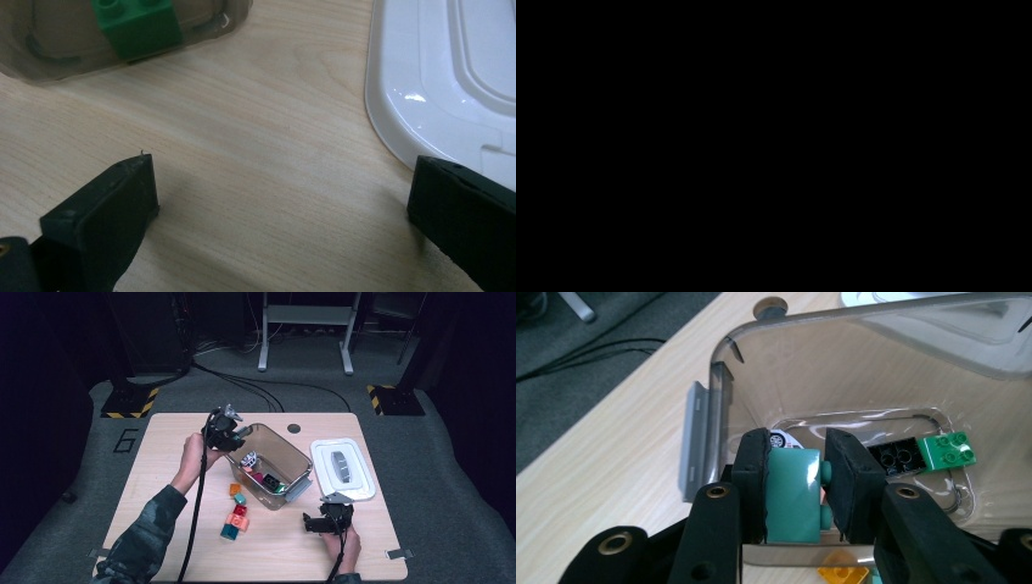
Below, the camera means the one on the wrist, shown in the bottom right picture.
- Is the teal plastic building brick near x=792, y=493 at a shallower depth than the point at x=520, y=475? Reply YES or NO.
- YES
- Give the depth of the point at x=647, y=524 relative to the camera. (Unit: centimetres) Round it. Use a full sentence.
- From where the picture was taken, the point at x=647, y=524 is about 28 cm away.
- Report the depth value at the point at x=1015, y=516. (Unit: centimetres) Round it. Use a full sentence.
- The depth of the point at x=1015, y=516 is 24 cm.
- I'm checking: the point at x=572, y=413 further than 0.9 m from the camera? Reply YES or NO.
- YES
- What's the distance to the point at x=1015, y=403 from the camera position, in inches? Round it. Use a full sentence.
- The z-distance from the camera to the point at x=1015, y=403 is 11 in.
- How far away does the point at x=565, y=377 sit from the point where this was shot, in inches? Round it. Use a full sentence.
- Seen from the camera, the point at x=565, y=377 lies at a depth of 49 in.
